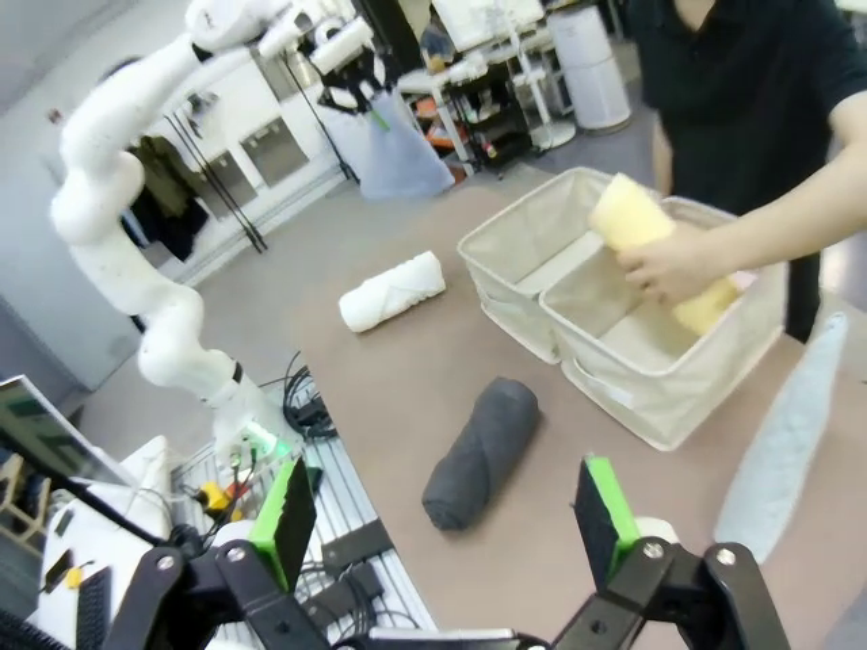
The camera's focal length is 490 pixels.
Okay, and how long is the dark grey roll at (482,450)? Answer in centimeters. 21.2 cm
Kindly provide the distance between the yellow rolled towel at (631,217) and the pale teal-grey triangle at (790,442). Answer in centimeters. 31.4 cm
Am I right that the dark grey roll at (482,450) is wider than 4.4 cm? yes
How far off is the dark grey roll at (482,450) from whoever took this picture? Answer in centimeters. 57.8 cm
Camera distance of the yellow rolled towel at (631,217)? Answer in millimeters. 545 mm
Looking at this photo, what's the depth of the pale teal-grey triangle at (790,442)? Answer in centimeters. 37.1 cm
